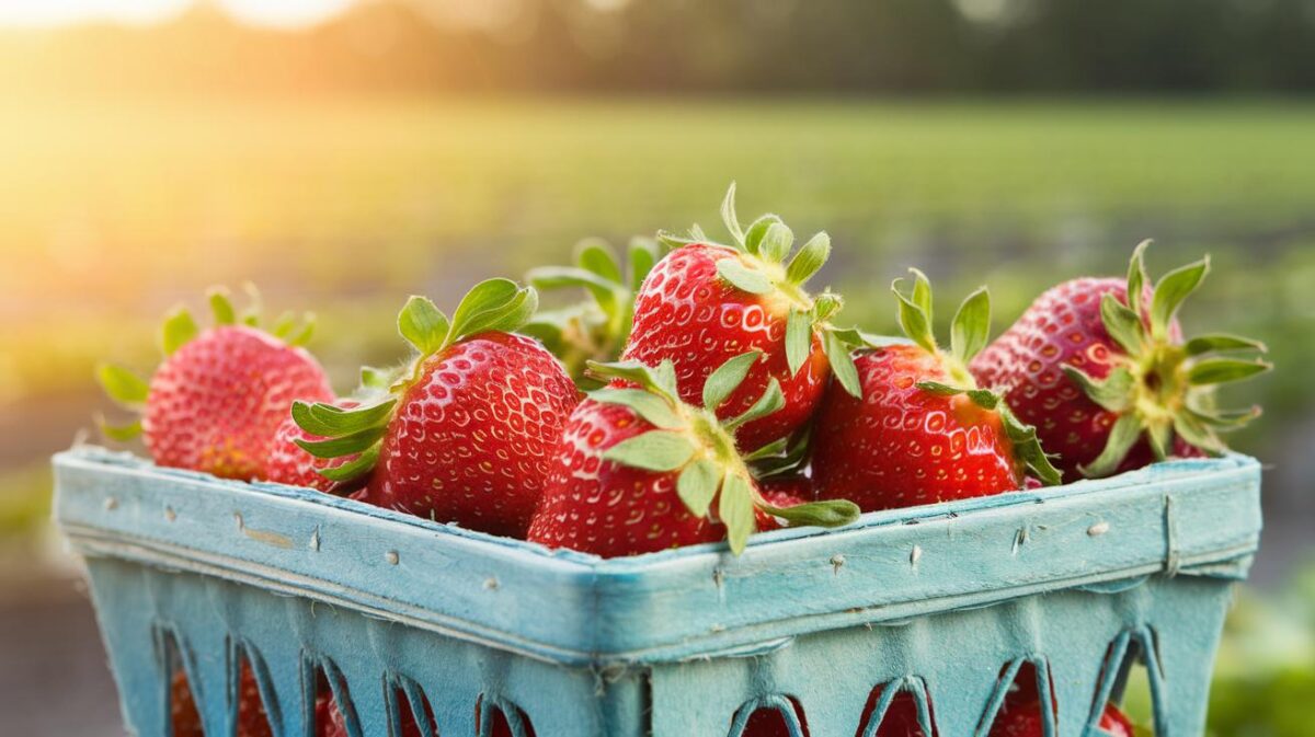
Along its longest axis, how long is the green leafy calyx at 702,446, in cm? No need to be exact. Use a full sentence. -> The length of the green leafy calyx at 702,446 is about 4 cm.
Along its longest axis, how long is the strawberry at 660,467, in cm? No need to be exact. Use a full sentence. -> The length of the strawberry at 660,467 is about 4 cm.
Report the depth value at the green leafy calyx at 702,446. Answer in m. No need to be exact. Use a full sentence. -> From the lens, the green leafy calyx at 702,446 is about 0.29 m away.
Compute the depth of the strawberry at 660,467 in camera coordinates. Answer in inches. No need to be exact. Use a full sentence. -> Seen from the camera, the strawberry at 660,467 lies at a depth of 11 in.
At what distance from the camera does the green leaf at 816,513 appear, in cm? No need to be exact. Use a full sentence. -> The camera is separated from the green leaf at 816,513 by 29 cm.
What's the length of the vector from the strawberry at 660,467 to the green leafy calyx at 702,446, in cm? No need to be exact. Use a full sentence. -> The distance of the strawberry at 660,467 from the green leafy calyx at 702,446 is about 1 cm.
